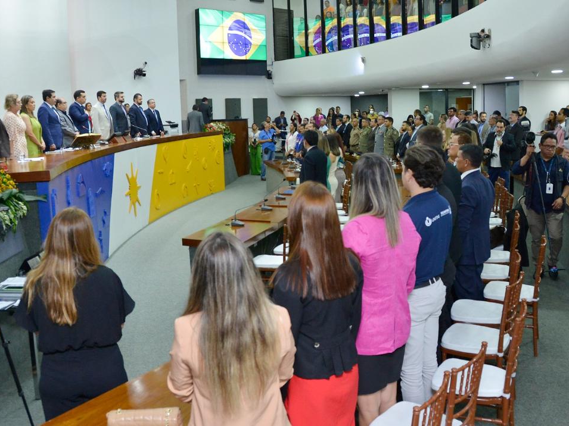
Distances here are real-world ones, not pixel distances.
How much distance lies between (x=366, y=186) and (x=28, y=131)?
605 cm

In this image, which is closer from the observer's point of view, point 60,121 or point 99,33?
point 60,121

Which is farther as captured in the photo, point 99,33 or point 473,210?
point 99,33

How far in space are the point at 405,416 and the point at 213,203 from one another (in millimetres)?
9730

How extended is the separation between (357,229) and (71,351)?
4.27 feet

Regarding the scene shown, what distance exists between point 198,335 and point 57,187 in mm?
3875

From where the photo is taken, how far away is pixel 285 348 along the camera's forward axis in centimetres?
202

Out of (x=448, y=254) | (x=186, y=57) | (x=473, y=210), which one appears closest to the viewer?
(x=448, y=254)

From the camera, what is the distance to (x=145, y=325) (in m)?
5.37

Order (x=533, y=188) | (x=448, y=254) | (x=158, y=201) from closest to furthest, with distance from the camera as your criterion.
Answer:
(x=448, y=254) < (x=533, y=188) < (x=158, y=201)

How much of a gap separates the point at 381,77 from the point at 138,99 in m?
8.42

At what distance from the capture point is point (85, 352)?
2.63m

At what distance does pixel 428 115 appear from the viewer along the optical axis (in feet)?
60.2

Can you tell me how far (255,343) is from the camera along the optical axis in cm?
192

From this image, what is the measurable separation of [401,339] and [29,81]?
991 centimetres

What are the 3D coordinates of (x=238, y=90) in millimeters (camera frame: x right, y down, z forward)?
(-1684, -4495, 23084)

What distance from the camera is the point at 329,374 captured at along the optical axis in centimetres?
241

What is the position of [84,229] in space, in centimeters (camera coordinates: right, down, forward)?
(-82, 7, 258)

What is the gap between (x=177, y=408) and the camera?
1.96m

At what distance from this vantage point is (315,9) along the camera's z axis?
23871 millimetres

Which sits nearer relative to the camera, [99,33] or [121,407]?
[121,407]

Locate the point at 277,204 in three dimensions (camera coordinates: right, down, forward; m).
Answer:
(-0.08, -0.09, 6.97)

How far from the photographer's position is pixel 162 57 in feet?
50.1
